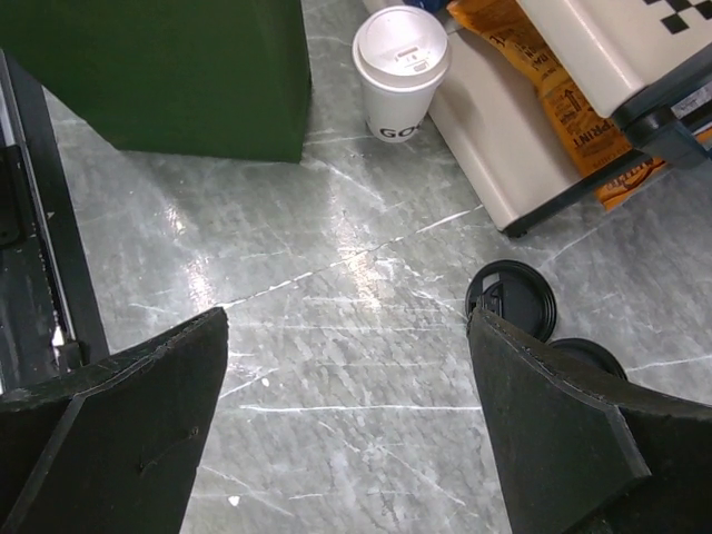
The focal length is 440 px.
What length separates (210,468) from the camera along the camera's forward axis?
40.2cm

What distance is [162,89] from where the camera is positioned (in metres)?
0.368

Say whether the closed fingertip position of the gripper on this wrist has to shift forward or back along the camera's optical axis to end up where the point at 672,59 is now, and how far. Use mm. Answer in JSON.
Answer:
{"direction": "forward", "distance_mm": 98}

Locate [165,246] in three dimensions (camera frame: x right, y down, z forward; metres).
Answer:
(-0.209, -0.019, 0.457)

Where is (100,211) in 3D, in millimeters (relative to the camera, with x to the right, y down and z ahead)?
(-284, -57, 467)

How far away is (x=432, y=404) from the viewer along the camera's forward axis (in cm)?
41.7

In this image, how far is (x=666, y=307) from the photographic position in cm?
44.3

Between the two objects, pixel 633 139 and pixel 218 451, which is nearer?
pixel 633 139

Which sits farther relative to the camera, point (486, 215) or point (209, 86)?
point (486, 215)

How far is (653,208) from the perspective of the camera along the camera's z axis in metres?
0.471

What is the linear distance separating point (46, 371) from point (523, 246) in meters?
0.495

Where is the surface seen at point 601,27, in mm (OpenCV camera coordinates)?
(139, -139, 253)

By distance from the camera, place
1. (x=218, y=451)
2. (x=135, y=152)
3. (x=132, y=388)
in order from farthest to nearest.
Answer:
(x=135, y=152)
(x=218, y=451)
(x=132, y=388)

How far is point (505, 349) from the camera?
0.113 m

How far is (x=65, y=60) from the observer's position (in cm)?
33.9

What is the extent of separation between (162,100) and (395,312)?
0.953 ft

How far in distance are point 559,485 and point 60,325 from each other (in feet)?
1.620

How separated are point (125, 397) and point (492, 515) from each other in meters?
0.402

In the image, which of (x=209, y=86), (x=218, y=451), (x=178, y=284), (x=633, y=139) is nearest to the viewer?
(x=633, y=139)

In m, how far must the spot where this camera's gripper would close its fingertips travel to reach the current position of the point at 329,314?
0.293

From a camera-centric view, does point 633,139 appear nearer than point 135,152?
Yes

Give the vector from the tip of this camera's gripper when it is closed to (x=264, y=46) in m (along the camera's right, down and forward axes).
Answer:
(-0.067, -0.176, 0.164)

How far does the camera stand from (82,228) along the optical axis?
0.462 metres

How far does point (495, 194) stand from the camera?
0.449 m

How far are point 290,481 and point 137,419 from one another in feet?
1.153

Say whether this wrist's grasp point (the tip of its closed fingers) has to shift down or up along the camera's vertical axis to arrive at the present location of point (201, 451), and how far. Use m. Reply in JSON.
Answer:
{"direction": "down", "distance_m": 0.035}

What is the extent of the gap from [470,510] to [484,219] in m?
0.282
